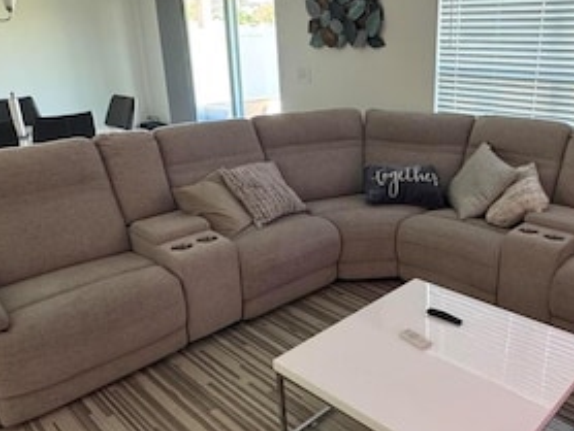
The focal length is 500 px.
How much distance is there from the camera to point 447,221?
2848 millimetres

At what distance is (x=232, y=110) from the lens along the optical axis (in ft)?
18.9

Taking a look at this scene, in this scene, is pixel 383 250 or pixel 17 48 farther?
pixel 17 48

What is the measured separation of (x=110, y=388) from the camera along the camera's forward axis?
243 cm

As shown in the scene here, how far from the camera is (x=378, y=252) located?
307 cm

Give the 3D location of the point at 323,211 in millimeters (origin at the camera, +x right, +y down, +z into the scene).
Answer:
(273, -22, 3248)

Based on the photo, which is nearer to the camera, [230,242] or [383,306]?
[383,306]

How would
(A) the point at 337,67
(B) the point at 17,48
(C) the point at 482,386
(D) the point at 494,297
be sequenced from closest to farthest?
(C) the point at 482,386 → (D) the point at 494,297 → (A) the point at 337,67 → (B) the point at 17,48

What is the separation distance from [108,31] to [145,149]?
12.9 feet

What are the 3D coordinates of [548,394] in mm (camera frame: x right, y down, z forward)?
(836, 572, 1462)

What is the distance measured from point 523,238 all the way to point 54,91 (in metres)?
5.38

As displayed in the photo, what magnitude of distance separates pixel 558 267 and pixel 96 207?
2372 millimetres

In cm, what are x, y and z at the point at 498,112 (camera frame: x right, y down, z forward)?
(150, -72, 330)

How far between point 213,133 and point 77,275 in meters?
1.18

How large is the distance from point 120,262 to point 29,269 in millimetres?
380

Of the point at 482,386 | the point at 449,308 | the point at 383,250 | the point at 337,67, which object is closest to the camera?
the point at 482,386

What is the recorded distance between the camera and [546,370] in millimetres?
1583

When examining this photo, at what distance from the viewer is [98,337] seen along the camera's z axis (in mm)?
2286

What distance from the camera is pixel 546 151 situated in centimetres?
280

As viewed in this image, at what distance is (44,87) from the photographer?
5.98 metres

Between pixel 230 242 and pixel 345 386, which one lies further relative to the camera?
pixel 230 242

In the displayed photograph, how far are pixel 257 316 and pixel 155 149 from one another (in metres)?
1.12

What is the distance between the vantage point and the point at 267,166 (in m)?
3.21
